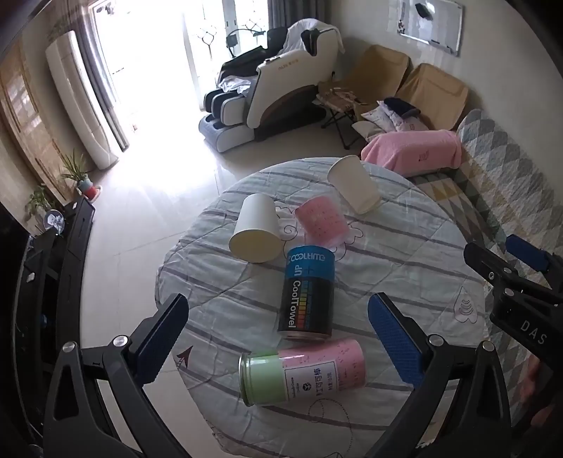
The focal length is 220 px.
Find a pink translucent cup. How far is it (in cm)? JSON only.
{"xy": [327, 228], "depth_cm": 29.3}
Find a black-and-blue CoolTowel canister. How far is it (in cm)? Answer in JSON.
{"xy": [308, 296], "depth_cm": 22.9}
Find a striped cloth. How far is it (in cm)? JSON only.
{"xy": [403, 248], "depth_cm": 32.0}
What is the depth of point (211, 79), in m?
2.04
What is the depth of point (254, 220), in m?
0.28
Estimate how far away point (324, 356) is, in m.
0.19
